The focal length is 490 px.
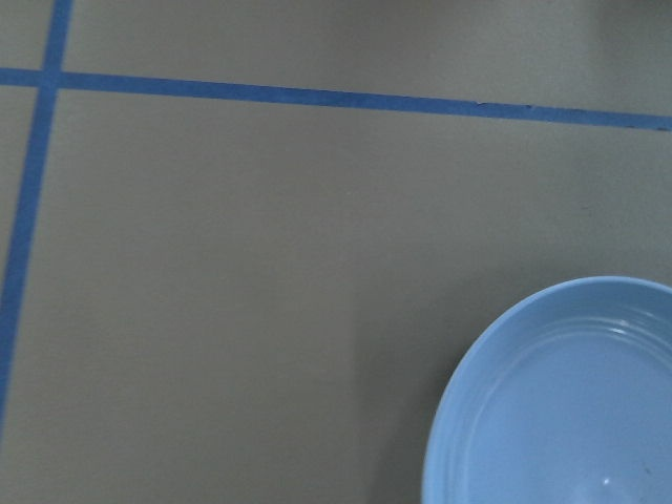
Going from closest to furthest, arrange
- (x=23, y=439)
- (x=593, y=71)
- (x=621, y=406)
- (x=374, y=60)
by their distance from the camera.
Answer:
1. (x=23, y=439)
2. (x=621, y=406)
3. (x=374, y=60)
4. (x=593, y=71)

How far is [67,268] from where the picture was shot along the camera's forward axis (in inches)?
9.17

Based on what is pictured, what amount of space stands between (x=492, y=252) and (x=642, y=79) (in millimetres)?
160

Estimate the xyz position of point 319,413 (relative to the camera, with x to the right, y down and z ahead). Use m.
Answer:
(-0.008, 0.076, 0.234)

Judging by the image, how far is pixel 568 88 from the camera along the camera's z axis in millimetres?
298

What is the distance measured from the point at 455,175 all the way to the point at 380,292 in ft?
0.262

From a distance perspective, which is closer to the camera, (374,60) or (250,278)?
(250,278)

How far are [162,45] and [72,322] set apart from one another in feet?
0.503

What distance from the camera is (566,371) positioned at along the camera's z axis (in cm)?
24.5

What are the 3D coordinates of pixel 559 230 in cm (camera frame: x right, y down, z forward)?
(12.5, -1.4, 27.5)

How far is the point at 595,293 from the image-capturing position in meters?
0.239

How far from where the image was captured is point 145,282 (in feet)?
0.776

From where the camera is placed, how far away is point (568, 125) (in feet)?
0.957

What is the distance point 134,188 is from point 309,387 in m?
0.132

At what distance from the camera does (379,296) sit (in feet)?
0.825

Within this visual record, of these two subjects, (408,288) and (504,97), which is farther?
(504,97)

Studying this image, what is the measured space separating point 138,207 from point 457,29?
8.36 inches

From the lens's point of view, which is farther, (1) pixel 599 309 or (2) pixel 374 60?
(2) pixel 374 60

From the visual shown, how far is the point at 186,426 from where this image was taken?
8.85 inches

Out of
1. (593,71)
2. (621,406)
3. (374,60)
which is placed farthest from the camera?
(593,71)

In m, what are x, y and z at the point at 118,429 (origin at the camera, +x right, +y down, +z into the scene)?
(-0.099, 0.079, 0.220)

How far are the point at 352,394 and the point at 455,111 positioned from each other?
0.169 metres

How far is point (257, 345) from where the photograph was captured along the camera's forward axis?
0.237 meters
